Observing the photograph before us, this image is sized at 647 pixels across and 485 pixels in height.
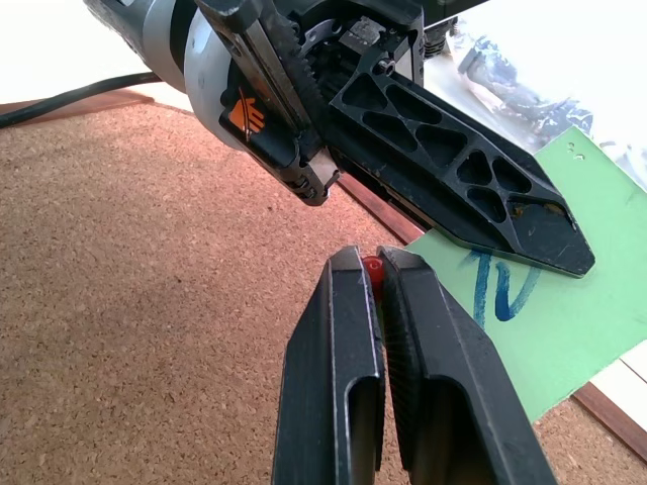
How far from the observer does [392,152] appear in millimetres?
103

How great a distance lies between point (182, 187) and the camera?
0.742 ft

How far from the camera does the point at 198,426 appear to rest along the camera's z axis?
0.149 metres

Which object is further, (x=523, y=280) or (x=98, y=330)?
(x=98, y=330)

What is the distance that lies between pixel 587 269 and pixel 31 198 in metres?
0.226

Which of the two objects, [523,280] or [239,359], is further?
[239,359]

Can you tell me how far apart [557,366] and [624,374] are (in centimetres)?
20.5

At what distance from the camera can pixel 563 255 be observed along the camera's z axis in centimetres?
9.5

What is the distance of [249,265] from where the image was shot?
0.206 metres

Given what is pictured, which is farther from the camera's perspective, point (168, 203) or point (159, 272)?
point (168, 203)

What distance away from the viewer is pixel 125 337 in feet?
0.531

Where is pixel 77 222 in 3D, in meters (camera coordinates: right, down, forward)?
(-0.116, -0.008, 0.189)

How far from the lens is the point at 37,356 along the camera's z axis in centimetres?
14.7

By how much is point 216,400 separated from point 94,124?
0.590 ft

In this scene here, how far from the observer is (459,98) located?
0.458 m

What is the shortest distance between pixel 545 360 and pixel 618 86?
464 mm

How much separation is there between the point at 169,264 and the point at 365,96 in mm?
127

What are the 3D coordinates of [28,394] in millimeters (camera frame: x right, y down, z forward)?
(-102, 55, 139)

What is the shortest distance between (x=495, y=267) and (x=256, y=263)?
133 mm

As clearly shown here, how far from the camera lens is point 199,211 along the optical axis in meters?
0.219

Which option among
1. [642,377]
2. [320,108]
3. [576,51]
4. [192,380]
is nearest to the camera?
[320,108]

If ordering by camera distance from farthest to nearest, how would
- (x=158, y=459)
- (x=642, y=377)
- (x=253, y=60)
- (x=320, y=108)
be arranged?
(x=642, y=377) → (x=158, y=459) → (x=320, y=108) → (x=253, y=60)

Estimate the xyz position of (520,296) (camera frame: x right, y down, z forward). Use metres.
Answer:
(0.050, 0.014, 0.098)
